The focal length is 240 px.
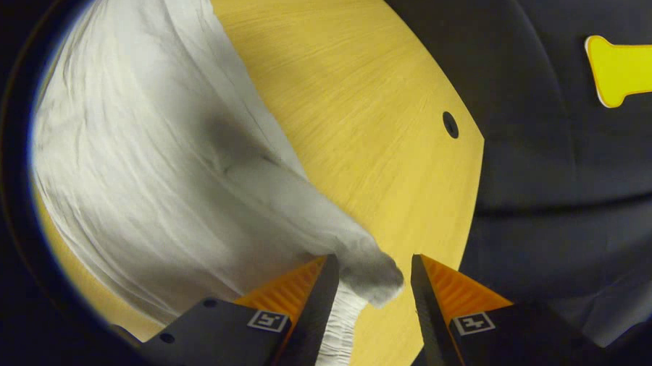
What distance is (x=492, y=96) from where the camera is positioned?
14.21 inches

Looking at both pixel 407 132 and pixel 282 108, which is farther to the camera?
pixel 407 132

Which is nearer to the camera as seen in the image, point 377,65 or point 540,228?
point 377,65

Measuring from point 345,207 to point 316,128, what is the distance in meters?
0.085

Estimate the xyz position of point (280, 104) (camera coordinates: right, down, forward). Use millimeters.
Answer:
(-42, -75, 190)

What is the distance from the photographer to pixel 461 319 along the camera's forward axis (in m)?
0.064

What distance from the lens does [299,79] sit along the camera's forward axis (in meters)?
0.206

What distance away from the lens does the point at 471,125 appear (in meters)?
0.424

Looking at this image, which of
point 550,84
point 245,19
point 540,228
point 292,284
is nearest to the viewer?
point 292,284

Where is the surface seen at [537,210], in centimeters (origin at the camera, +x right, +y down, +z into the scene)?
(49.0, 9.3, 38.0)

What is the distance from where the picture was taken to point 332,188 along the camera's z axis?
0.203 m

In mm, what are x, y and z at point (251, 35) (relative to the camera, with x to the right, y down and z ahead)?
(-85, -160, 181)

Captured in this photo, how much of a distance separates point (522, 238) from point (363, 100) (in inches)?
20.79

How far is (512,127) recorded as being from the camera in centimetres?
38.4

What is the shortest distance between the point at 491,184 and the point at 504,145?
0.116 meters

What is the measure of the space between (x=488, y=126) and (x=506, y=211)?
0.247 meters

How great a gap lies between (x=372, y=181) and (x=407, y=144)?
3.38 inches

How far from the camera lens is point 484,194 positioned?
0.487 m

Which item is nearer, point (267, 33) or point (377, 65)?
point (267, 33)

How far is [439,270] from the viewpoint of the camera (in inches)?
4.47

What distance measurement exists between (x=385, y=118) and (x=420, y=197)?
0.116 m

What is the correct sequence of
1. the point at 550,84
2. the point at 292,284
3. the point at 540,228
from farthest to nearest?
the point at 540,228 → the point at 550,84 → the point at 292,284

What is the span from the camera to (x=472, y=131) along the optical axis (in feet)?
1.376
